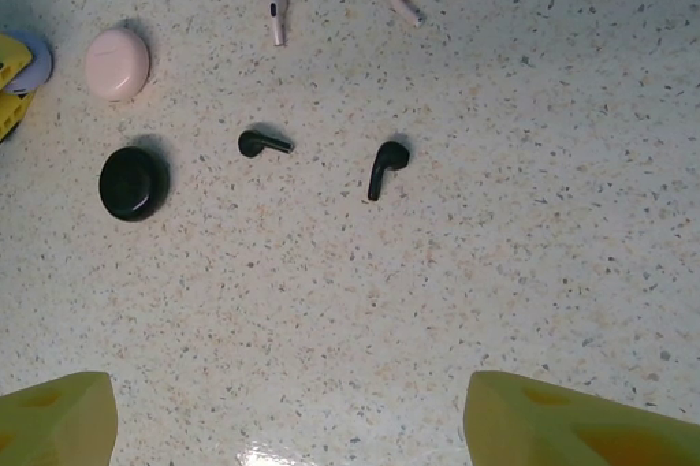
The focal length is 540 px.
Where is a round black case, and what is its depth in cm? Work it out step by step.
Location: (134, 182)
Edges: (133, 146), (133, 220)
Size in the image = 220 - 146 = 74 px
Real size ~ 4.7 cm
Distance = focal length * real size / size in the image = 540 * 4.7 / 74 = 34.3 cm
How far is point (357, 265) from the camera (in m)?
0.29
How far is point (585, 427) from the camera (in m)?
0.07
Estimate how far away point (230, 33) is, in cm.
33.4
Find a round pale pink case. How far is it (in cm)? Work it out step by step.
Location: (119, 63)
Edges: (117, 28), (117, 100)
Size in the image = 100 - 28 = 72 px
Real size ~ 4.8 cm
Distance = focal length * real size / size in the image = 540 * 4.8 / 72 = 36.0 cm
